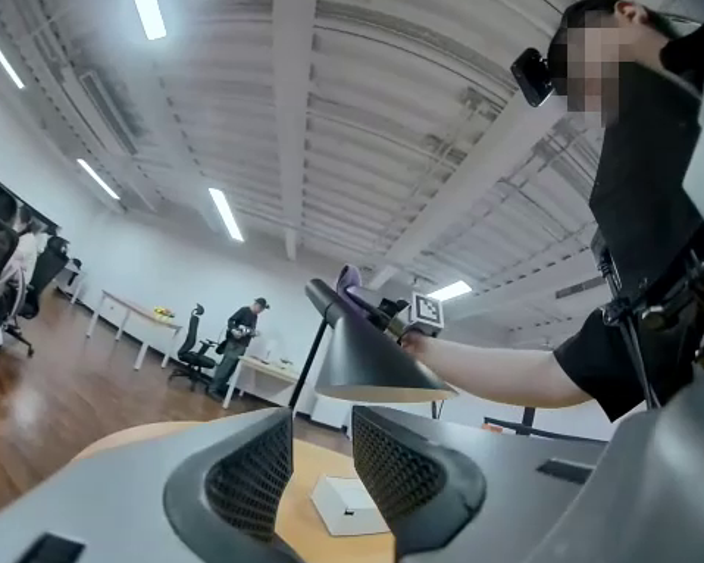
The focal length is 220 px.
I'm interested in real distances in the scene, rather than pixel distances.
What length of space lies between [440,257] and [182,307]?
417.4 centimetres

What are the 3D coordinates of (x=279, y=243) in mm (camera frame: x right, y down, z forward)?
(-1306, -710, 3893)

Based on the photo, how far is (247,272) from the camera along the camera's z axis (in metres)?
3.59

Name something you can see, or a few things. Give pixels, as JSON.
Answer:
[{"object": "shade", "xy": [366, 357]}]

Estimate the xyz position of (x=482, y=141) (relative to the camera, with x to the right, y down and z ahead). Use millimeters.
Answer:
(1038, -1078, 1475)

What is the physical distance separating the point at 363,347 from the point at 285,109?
1.97m

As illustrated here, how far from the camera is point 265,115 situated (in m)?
1.76

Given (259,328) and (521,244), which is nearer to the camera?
(521,244)

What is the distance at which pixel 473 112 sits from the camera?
53.53 inches

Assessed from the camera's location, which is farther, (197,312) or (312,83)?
(197,312)

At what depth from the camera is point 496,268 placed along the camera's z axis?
291.4 centimetres

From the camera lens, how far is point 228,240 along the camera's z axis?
3637 millimetres

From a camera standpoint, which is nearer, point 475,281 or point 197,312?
point 197,312

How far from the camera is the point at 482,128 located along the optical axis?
145.1 cm

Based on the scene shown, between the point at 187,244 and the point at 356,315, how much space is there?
4.36 metres

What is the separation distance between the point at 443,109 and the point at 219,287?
3.82 metres

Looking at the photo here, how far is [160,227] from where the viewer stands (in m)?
3.30

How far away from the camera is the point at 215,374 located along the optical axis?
2.61 m
